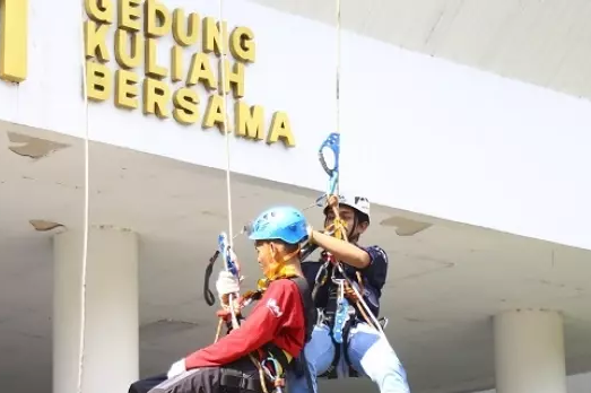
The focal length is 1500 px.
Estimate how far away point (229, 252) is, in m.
6.33
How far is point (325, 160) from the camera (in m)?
7.18
